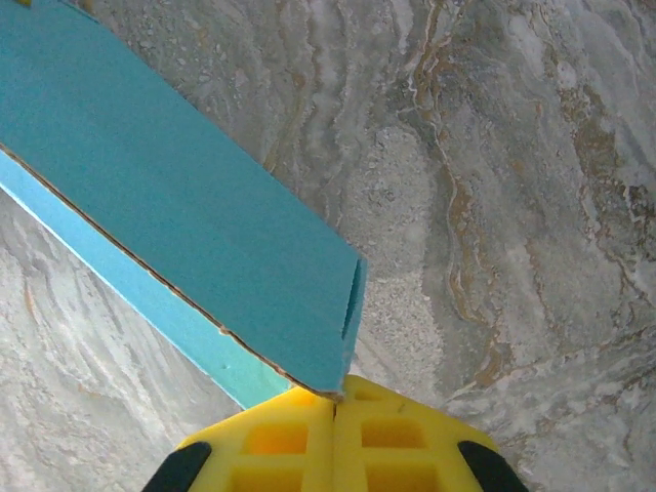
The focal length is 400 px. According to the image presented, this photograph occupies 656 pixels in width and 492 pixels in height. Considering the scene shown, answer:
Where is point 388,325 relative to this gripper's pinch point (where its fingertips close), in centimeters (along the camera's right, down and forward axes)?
(3.4, 1.2, 14.5)

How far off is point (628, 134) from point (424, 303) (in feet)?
0.546

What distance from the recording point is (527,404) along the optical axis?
24.3cm

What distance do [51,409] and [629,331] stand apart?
0.349 metres

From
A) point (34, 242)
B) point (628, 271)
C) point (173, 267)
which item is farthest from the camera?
point (628, 271)

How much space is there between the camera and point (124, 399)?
0.229m

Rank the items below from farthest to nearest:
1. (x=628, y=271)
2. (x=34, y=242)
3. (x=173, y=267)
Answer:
1. (x=628, y=271)
2. (x=34, y=242)
3. (x=173, y=267)

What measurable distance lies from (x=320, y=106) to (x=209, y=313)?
180mm

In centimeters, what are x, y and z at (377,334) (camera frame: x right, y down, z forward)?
(2.9, 5.2, 23.8)

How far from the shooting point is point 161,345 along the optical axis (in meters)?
0.231

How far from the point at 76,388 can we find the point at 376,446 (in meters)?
0.224

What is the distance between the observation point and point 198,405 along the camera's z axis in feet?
0.760

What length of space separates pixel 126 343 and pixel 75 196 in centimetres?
16.8

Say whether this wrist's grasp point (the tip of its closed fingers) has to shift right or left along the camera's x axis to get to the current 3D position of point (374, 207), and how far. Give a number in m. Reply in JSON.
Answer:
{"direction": "right", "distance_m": 0.026}

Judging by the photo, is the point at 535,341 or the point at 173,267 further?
the point at 535,341

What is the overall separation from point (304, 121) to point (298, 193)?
1.68 inches

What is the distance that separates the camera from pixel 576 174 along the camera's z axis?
0.245 metres

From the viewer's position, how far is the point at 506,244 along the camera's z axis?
24.2cm

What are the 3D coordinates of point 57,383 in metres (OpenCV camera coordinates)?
(-0.156, 0.079, 0.227)

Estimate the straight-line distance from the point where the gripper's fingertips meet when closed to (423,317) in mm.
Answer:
156

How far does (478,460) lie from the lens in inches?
2.27

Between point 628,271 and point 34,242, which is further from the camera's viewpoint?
point 628,271

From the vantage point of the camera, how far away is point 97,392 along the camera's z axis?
0.228 metres

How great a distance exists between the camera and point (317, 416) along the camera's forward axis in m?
0.072

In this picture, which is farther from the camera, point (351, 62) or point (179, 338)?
point (351, 62)

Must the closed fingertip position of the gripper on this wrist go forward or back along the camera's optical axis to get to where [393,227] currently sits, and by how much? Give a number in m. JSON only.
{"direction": "forward", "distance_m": 0.145}

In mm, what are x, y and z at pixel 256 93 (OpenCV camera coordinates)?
(-43, -90, 234)
